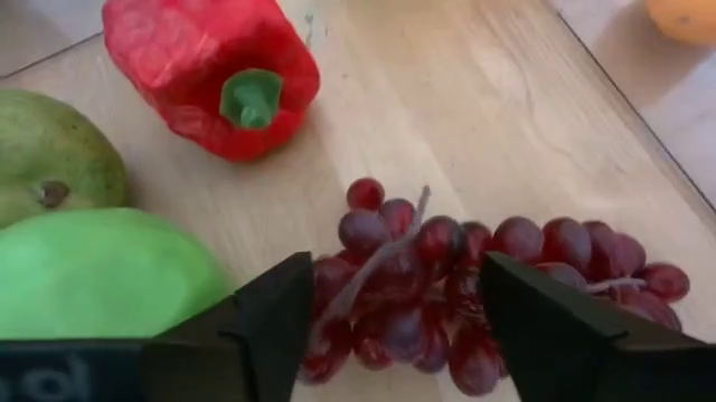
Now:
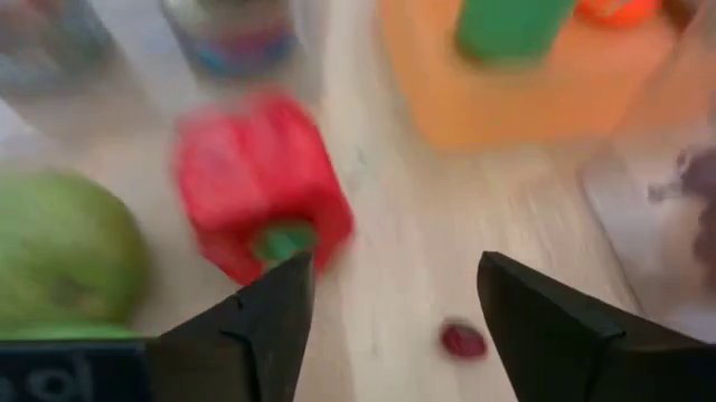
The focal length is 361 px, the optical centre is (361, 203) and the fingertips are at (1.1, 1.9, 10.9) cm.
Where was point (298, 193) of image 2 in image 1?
[246, 34]
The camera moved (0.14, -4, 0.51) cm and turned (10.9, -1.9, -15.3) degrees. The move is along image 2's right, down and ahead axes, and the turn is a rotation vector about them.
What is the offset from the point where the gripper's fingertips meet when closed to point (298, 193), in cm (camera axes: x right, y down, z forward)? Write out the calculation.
Same point in image 1: (246, 34)
Lens distortion: small
Corrected for the turn = (246, 34) rotated by (-10.9, 1.9, 15.3) degrees = (303, 92)
Disparity in y = 92 - 193 = -101 px
Pixels from centre = 92 - 203 = -111 px
Depth = (focal length * move down - pixels from centre * move ahead) / disparity = (361 * (-4) - (-111) * 0.51) / (-101) = (-1444 - (-56.61)) / (-101) = -1387.39 / (-101) = 13.7 cm
Right of the camera = (x - centre x) * depth / focal length = (298 - 361) * 13.7 / 361 = -2.4 cm
Down from the camera = (y - centre y) * depth / focal length = (193 - 203) * 13.7 / 361 = -0.4 cm
Offset = (right, down, depth) - fingertips = (-2.4, -0.4, 13.7) - (1.1, 1.9, 10.9) = (-3.5, -2.3, 2.8) cm
Between the fingers? no
